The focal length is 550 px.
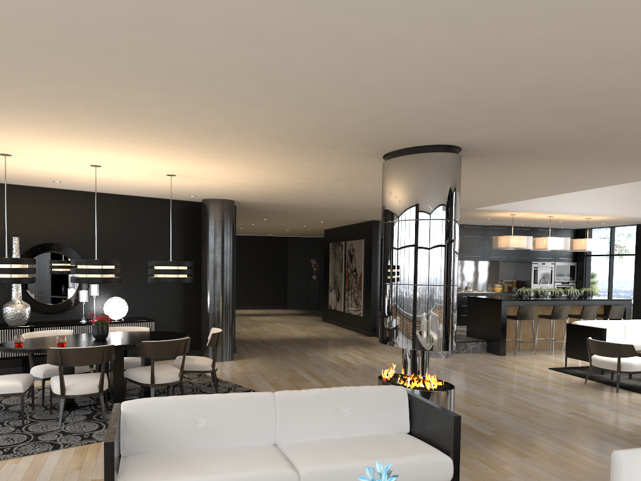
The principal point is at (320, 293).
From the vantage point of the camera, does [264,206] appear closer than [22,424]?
No

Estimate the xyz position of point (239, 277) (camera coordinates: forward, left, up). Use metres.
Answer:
(20.27, 2.97, 0.58)

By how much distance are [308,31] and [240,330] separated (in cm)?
1168

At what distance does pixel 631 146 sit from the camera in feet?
15.9

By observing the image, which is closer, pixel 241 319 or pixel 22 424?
pixel 22 424

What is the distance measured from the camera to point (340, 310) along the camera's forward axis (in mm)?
14936

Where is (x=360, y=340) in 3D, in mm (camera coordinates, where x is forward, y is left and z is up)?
(12362, -889, -1049)

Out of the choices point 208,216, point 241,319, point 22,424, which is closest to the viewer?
point 22,424

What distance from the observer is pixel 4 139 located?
496 centimetres

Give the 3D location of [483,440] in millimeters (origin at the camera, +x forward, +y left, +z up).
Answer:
(5296, -1563, -1409)

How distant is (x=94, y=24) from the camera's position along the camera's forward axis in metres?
2.53

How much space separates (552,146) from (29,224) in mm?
7002

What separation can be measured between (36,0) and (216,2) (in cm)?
76

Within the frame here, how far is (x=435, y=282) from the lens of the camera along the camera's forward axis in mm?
4959

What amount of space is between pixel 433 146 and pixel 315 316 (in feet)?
43.6

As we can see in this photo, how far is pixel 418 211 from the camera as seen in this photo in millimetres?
4989

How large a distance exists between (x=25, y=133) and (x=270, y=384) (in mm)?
4308

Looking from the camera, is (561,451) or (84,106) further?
(561,451)

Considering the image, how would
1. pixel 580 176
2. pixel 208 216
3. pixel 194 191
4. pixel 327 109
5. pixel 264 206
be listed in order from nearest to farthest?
pixel 327 109 < pixel 580 176 < pixel 194 191 < pixel 208 216 < pixel 264 206

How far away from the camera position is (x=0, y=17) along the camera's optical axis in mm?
2484

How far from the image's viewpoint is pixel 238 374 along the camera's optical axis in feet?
27.1

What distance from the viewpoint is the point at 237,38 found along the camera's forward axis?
267cm

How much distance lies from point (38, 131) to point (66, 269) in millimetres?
4098
